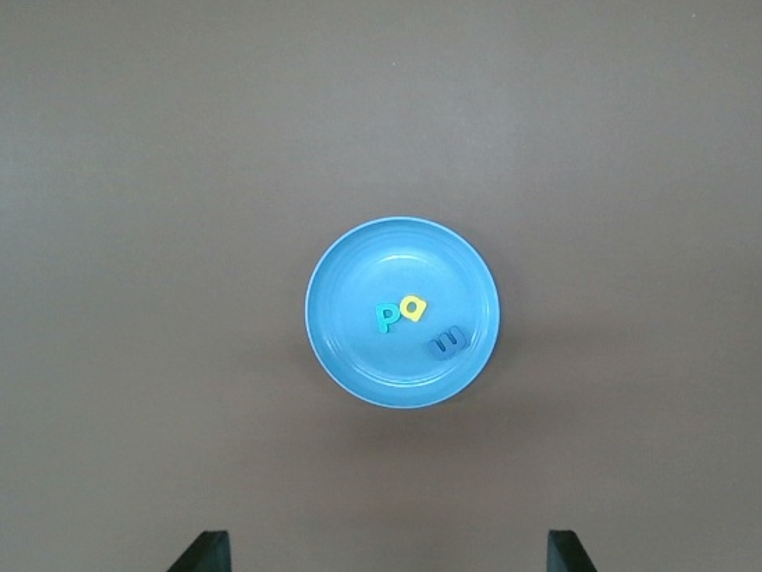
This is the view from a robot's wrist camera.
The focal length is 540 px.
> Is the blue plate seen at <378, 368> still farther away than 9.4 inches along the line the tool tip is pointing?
yes
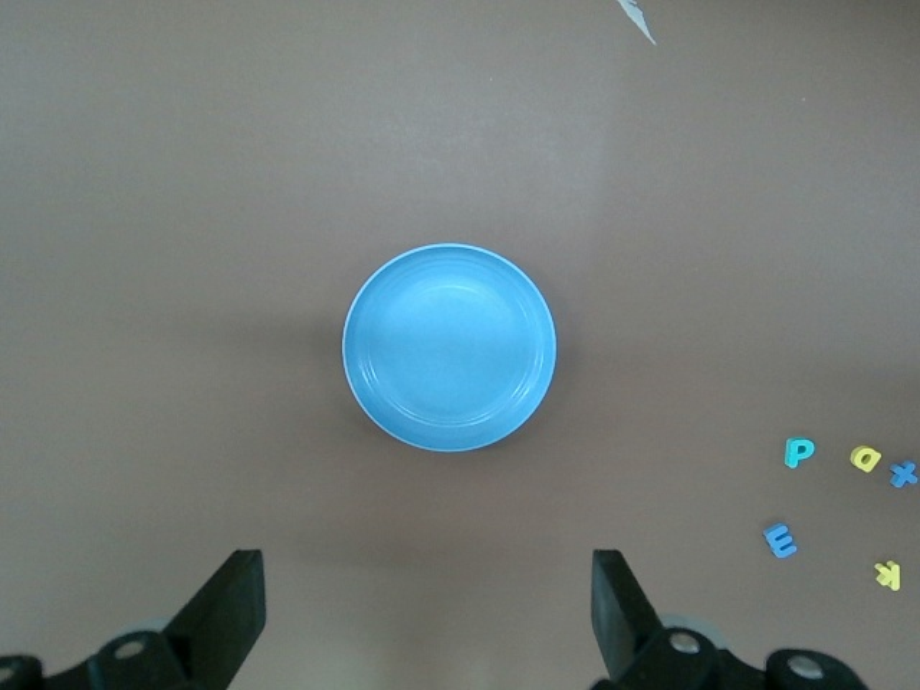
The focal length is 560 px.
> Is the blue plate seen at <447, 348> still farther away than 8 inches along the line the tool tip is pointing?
yes
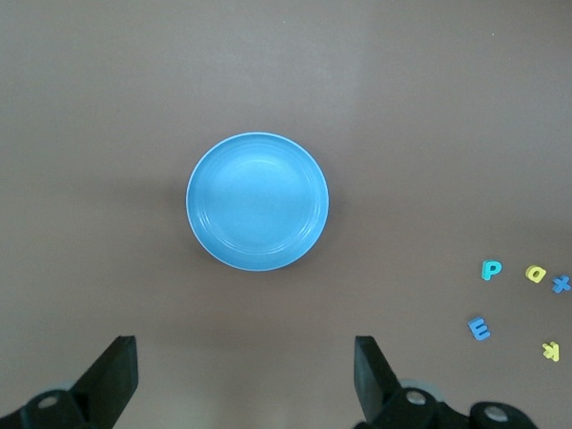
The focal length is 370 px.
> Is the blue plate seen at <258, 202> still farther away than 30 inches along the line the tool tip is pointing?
no
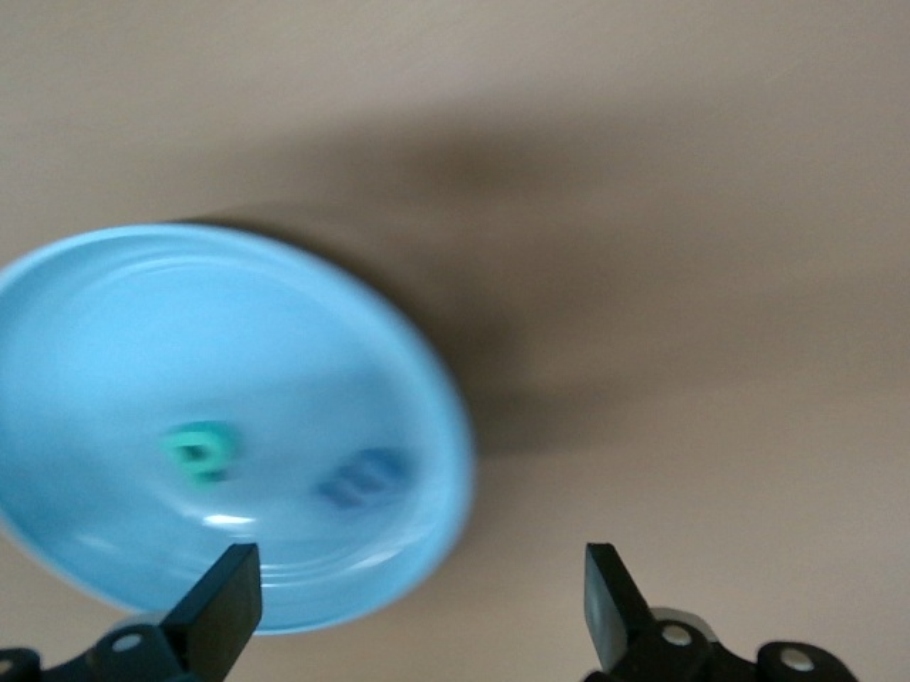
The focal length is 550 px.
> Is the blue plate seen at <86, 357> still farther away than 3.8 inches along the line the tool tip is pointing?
no
